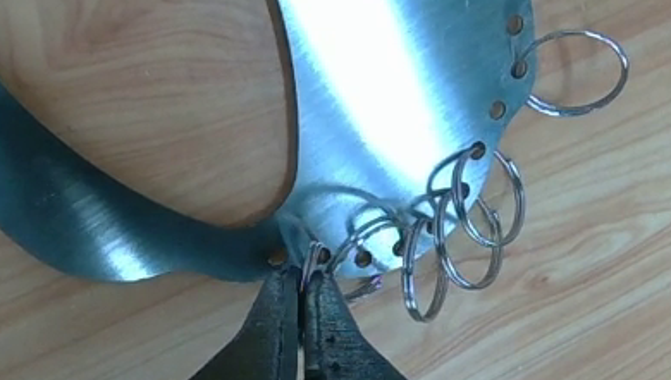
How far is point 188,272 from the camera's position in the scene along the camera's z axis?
153 millimetres

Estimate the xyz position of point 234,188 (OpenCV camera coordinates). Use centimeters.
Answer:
(-2.0, 0.0, 15.0)

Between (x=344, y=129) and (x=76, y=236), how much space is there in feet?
0.185

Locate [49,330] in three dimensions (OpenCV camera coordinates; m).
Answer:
(-0.058, 0.028, 0.147)

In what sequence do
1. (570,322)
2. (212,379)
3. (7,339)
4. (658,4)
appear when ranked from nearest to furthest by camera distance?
1. (212,379)
2. (7,339)
3. (658,4)
4. (570,322)

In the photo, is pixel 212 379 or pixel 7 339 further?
pixel 7 339

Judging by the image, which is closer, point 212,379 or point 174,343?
point 212,379

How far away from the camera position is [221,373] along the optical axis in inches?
3.67

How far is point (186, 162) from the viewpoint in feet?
0.476

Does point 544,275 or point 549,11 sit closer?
point 549,11

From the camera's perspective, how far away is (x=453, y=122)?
0.518 ft

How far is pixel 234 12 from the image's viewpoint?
139 mm

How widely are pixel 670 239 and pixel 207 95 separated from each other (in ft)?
0.420

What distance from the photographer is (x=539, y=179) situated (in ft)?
0.577

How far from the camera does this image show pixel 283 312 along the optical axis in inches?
4.73

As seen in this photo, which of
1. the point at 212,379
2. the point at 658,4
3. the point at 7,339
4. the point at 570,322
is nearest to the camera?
the point at 212,379

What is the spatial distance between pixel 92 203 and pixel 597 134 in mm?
115

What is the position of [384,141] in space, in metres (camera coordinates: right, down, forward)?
(0.010, -0.010, 0.155)

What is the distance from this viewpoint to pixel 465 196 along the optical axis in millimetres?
166

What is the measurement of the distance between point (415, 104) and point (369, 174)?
0.057 ft

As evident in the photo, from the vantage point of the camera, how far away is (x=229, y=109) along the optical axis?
0.474ft
